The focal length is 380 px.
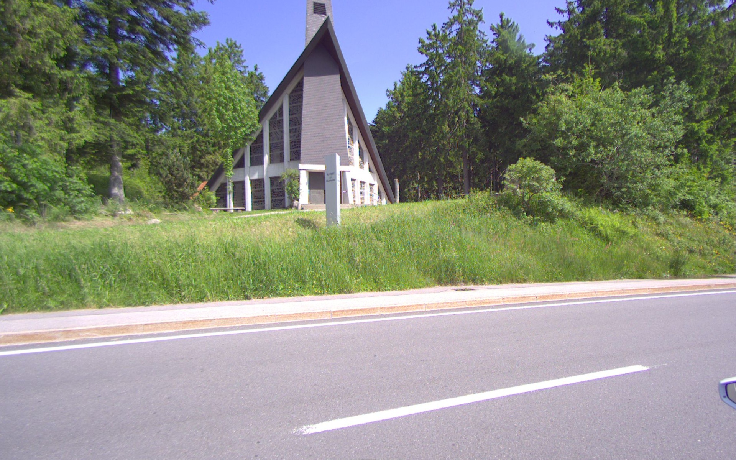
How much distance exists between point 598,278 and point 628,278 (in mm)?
946

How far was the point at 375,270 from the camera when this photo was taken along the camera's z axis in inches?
407

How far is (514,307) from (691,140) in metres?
21.8

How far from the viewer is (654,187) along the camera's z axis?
1822 cm

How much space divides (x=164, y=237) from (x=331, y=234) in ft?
15.3

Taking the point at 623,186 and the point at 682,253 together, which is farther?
the point at 623,186

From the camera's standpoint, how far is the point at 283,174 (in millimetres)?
26196

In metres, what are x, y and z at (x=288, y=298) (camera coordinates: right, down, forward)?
(-1.87, 1.42, 8.54)

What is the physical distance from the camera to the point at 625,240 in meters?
15.0

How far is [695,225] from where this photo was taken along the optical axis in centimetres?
1831

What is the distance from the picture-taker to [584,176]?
61.0ft

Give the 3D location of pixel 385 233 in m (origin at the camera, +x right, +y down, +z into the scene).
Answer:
(0.46, 0.02, 11.90)

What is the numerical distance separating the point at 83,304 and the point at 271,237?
448 cm

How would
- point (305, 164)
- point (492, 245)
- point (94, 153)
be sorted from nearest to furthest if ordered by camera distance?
1. point (492, 245)
2. point (94, 153)
3. point (305, 164)

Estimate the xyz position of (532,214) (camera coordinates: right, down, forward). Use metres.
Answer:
(6.39, -0.70, 14.91)

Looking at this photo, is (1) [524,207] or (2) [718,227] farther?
(2) [718,227]

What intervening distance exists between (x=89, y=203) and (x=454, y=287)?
14.9 m

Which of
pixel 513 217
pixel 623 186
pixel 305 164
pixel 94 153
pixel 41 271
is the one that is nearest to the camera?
pixel 41 271

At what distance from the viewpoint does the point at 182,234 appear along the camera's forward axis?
9273mm

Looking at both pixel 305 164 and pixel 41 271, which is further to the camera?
pixel 305 164

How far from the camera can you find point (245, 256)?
30.1 feet

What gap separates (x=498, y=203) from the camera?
15.6m

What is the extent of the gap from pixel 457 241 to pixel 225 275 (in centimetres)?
729
